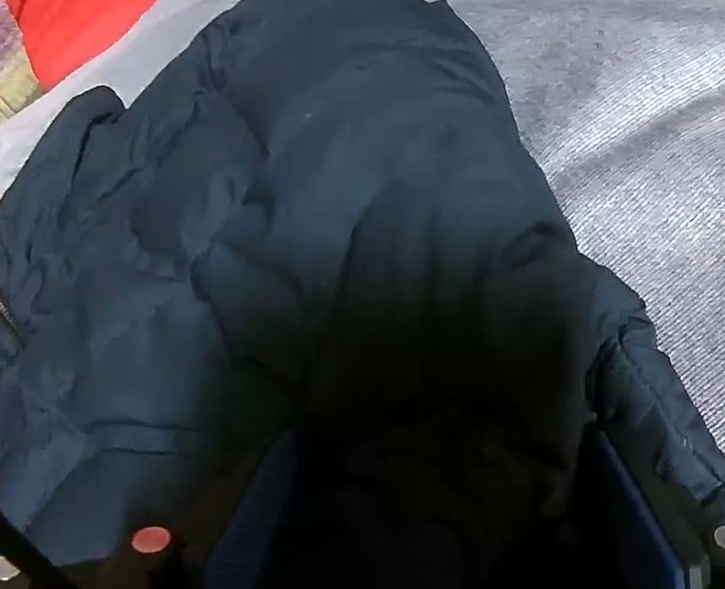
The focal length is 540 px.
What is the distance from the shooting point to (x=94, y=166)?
0.24 meters

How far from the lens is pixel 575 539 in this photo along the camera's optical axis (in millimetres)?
92

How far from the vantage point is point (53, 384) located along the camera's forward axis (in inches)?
6.61

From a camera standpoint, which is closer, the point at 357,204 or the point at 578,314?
the point at 578,314

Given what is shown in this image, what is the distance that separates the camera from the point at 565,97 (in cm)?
15.7

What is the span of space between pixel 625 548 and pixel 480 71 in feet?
0.39

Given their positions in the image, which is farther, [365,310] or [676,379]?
[365,310]

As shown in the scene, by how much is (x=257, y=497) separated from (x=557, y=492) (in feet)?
0.19

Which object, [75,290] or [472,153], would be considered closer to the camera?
[472,153]

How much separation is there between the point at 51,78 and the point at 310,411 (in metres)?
0.65

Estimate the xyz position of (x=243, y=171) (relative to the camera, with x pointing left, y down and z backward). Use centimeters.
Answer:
(3.5, -3.5, -14.7)

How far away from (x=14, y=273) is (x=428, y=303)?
0.816 ft

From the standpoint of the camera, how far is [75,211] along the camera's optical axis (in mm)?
240

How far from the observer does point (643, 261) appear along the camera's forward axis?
0.412ft

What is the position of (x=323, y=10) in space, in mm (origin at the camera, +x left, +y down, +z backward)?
(16, -100, -170)

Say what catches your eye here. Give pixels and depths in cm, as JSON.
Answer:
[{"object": "crumpled navy-blue padded jacket", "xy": [288, 200], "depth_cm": 13.2}]

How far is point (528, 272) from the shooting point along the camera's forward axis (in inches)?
4.00

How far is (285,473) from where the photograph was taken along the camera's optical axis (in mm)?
106
